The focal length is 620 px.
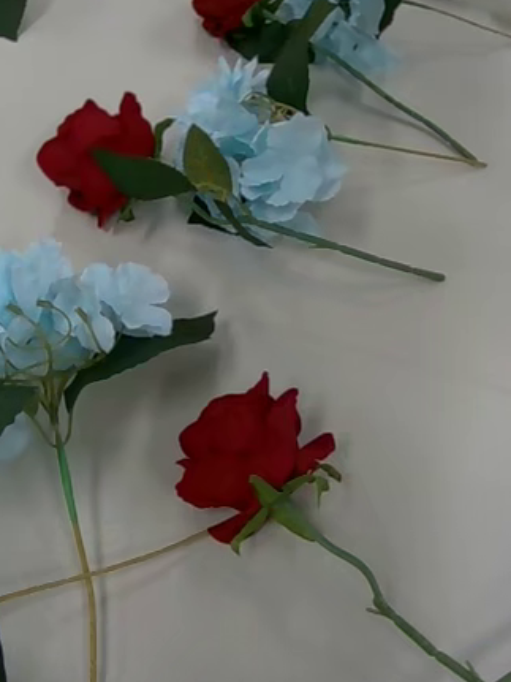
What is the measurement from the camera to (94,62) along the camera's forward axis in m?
0.545

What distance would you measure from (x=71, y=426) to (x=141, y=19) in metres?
0.408

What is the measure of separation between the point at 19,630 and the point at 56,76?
1.409 ft

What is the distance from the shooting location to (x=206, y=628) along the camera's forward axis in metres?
0.348

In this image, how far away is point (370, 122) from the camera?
1.835 feet

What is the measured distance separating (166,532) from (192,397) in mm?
86

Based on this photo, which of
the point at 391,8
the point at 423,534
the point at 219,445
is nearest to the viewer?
the point at 219,445

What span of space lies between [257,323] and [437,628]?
22.4cm

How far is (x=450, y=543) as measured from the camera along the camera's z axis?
38.7cm

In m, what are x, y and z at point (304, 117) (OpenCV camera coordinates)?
(0.032, -0.145, 0.396)

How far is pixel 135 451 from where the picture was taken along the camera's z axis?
0.388 meters

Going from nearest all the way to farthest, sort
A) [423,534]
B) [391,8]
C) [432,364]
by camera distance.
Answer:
[423,534]
[432,364]
[391,8]

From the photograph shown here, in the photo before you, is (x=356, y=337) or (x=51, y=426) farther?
(x=356, y=337)

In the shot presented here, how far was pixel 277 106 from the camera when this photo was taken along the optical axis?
1.518ft

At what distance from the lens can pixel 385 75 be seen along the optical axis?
59.4 cm

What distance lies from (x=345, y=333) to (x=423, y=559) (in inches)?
6.29

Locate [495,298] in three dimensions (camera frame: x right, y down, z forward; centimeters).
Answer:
(19.1, -3.4, 48.3)

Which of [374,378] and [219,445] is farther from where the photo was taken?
[374,378]

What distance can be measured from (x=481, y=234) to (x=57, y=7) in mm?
441

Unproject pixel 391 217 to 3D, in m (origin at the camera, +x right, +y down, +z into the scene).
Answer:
(0.113, -0.103, 0.507)

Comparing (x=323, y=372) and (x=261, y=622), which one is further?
(x=323, y=372)

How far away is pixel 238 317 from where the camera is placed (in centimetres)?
44.2

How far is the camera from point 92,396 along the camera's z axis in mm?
400
